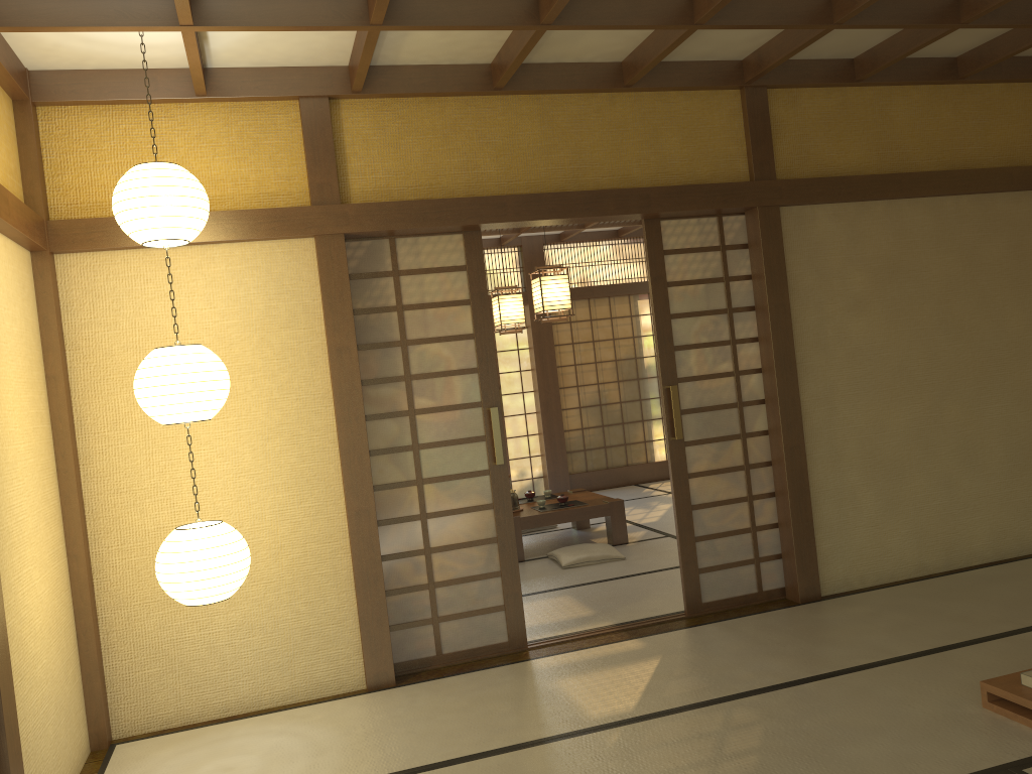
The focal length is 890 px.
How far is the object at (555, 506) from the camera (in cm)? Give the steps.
Endpoints: (531, 508), (586, 504)
True span: about 44.6 cm
Span in the image = sqrt((586 - 531)^2 + (508 - 504)^2) = 55 px
Distance = focal length * true span / span in the image = 890 * 44.6 / 55 = 721.7 cm
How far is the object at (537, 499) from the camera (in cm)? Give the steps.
Endpoints: (519, 500), (557, 499)
True span: about 33.1 cm
Span in the image = sqrt((557 - 519)^2 + (500 - 499)^2) = 38 px
Distance = focal length * true span / span in the image = 890 * 33.1 / 38 = 775.2 cm
